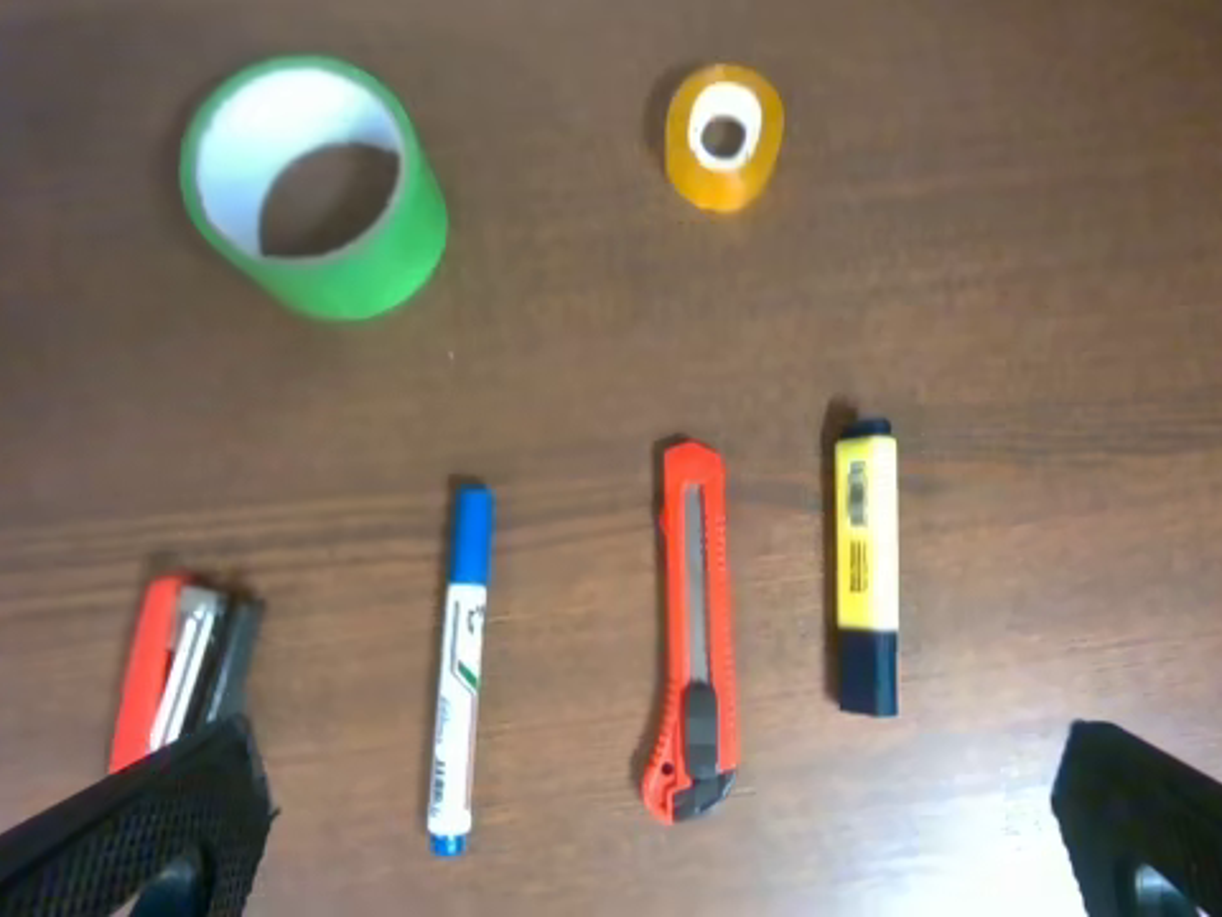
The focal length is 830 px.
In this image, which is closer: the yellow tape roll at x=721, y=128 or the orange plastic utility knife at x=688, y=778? the orange plastic utility knife
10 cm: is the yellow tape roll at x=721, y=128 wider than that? no
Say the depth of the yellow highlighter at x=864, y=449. about 33.1 cm
